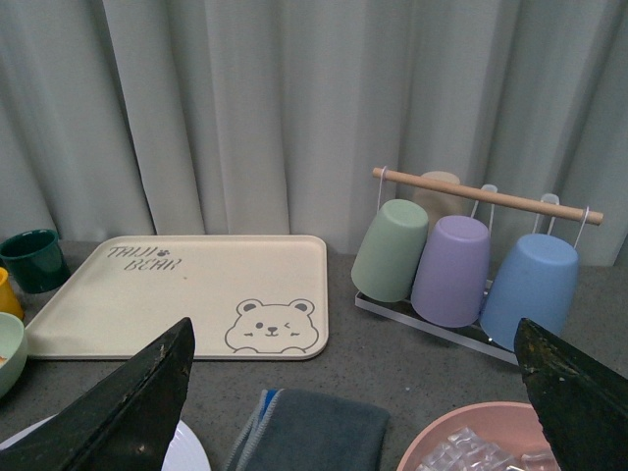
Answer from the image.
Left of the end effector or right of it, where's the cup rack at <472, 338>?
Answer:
right
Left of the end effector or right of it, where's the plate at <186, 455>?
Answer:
left
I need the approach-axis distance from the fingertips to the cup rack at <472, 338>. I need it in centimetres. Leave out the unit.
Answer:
27.2
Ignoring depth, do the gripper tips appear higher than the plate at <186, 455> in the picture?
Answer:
yes
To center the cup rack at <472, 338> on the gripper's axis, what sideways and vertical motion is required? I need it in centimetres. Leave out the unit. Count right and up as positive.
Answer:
(18.2, -26.8)
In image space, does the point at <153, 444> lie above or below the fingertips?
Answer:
below
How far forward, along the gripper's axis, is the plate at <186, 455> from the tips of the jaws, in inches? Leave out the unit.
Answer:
4.8
